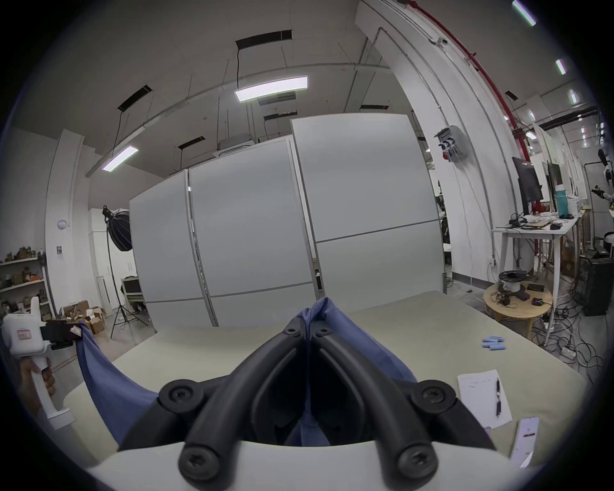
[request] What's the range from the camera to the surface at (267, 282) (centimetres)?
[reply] 142.0 cm
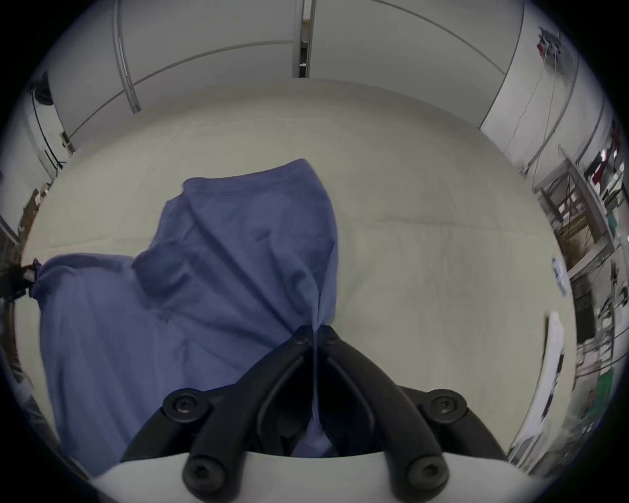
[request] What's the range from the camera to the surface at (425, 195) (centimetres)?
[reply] 34.6 cm
